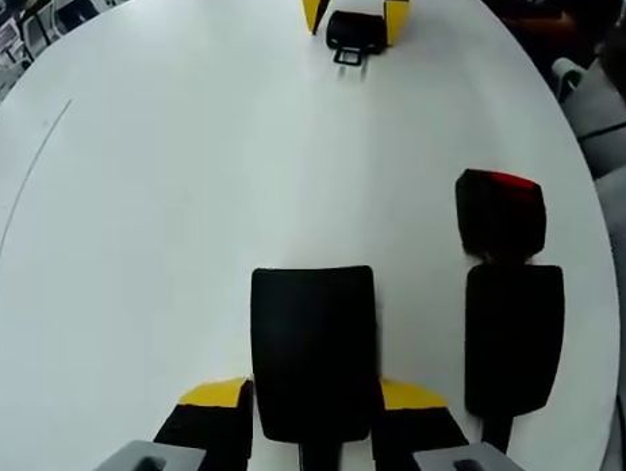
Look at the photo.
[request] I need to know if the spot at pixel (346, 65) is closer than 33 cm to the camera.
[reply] Yes
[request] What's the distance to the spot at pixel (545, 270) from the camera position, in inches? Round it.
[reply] About 4 in
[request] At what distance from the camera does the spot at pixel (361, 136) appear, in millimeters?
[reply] About 177 mm
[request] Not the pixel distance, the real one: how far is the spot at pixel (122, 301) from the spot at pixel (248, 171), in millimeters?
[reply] About 112 mm
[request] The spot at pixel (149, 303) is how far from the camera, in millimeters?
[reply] About 142 mm
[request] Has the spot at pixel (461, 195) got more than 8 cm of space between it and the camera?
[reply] Yes
